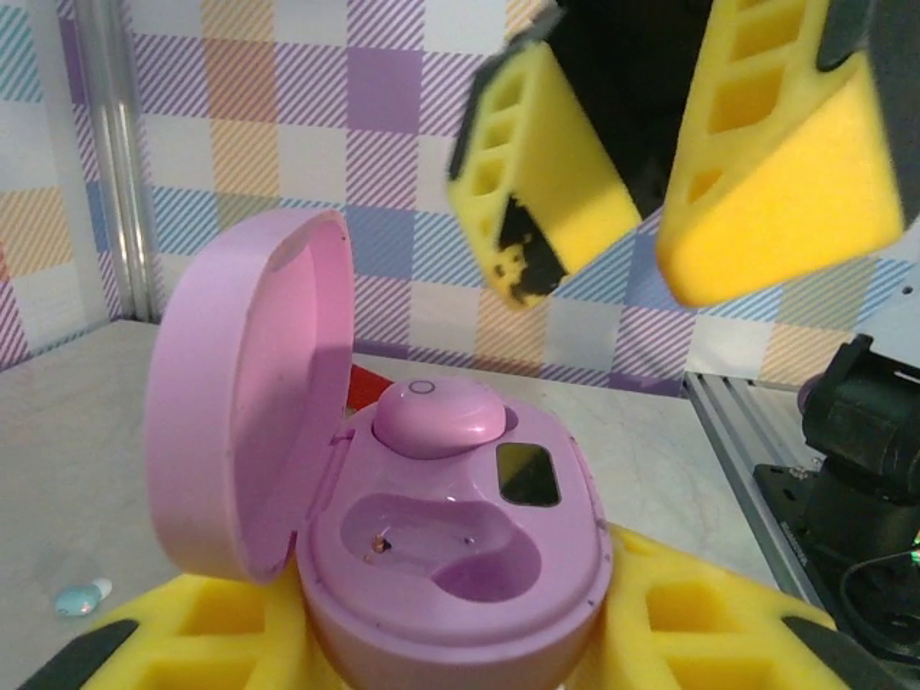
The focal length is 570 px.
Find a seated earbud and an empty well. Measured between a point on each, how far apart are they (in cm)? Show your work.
Seated earbud: pixel (439, 414), depth ≈ 8.4 cm
Empty well: pixel (431, 535), depth ≈ 7.2 cm
Difference in the image plane ≈ 1.4 cm
Depth difference = 8.4 - 7.2 = 1.2 cm
Straight-line distance = √(difference in the image plane² + depth difference²) = √(1.4² + 1.2²) = 1.8 cm
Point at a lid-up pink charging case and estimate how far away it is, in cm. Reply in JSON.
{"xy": [460, 575], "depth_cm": 6.8}
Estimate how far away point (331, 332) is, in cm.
9.4
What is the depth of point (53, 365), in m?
0.588
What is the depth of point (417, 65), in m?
0.630
